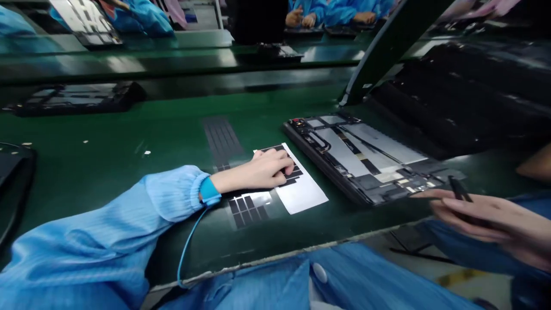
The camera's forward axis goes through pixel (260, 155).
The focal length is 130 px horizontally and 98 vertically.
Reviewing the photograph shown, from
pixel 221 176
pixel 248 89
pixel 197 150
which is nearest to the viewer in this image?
pixel 221 176

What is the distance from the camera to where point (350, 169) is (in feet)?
0.635

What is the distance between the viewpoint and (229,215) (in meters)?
0.204

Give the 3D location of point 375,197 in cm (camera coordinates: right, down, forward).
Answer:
(13.7, 6.6, 16.0)

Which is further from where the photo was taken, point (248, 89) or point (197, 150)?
point (248, 89)

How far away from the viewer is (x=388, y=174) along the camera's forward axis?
185mm

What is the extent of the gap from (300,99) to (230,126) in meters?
0.932

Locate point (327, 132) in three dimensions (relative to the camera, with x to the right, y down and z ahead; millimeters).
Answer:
(130, -60, 262)

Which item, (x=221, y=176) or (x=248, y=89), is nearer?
(x=221, y=176)

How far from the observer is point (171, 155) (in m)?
0.268

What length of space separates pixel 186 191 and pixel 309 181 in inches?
7.53

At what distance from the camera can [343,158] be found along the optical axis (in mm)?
211

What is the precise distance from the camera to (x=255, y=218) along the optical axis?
0.659 feet

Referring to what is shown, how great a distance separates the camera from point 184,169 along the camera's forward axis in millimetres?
193

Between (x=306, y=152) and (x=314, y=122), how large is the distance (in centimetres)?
10.2

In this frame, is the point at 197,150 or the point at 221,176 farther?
the point at 197,150

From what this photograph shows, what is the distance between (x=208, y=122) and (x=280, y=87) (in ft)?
2.943

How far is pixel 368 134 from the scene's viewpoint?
0.252 metres

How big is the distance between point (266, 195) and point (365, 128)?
25.9 centimetres

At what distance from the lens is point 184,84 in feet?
2.931

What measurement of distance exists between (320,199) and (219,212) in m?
0.163

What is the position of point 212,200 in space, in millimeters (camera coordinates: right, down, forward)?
(-64, 77, 173)

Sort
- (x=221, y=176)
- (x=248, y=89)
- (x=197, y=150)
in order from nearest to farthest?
(x=221, y=176), (x=197, y=150), (x=248, y=89)
